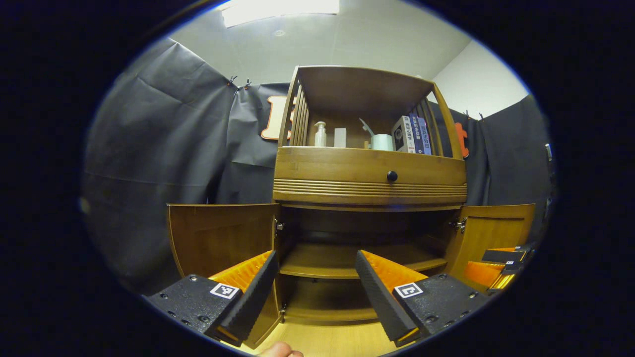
Depth of the wooden shoe cabinet at <369, 176> from the viewer? In metres, please. A rough figure will do. Answer: Its depth is about 0.30 m.
What's the camera depth reading for the bare inner shelf at <347, 258>? In metres, please. A rough figure will do. Answer: I'd estimate 0.49 m.
Work out how far the spot at pixel <261, 135> is from the camera's viewpoint. In metres, please. A rough figure will do. Answer: Depth: 0.78 m.
How far does the camera sit from the spot at pixel <251, 198>? In metres, please. A rough figure will do. Answer: It's roughly 0.74 m from the lens.
In this picture, how far from the camera is the spot at pixel <385, 159>? In metres, please. A rough figure will do. Answer: I'd say 0.30 m.
how far away is the spot at pixel <318, 213> from the camera in this shot
In metres, please. A rough figure will do. Answer: Close to 0.69 m.
Distance of the spot at pixel <212, 99> from the lens? In metres, please. A rough figure will do. Answer: Roughly 0.63 m.
What distance separates the spot at pixel <410, 94> from the camera? In metres, please. A rough figure will do. Answer: The spot at pixel <410, 94> sits about 0.52 m away.
